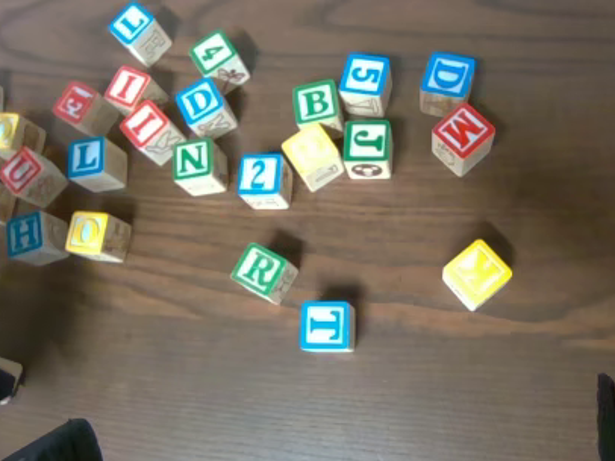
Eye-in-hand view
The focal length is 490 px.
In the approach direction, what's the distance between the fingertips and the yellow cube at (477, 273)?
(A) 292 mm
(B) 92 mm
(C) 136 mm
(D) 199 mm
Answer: (D)
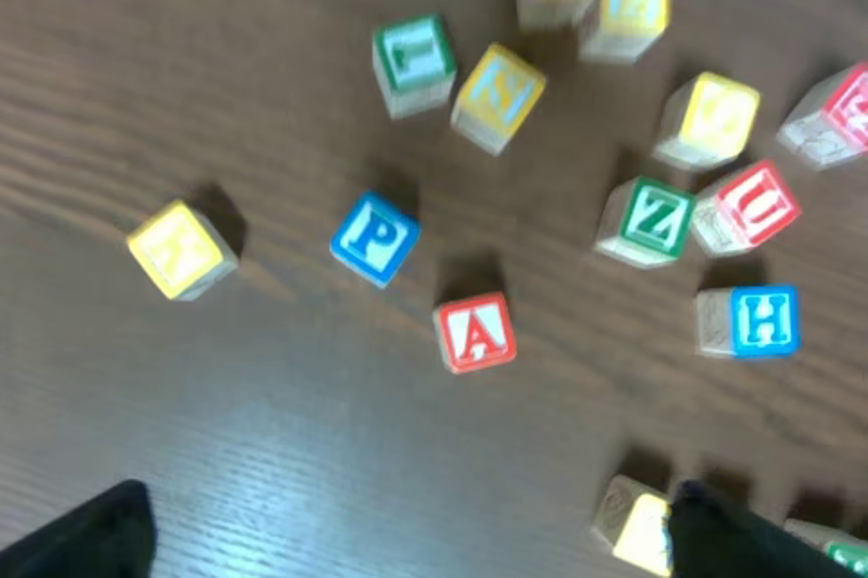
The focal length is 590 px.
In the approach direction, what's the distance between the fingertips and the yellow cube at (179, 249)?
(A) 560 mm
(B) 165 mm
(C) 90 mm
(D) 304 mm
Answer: (B)
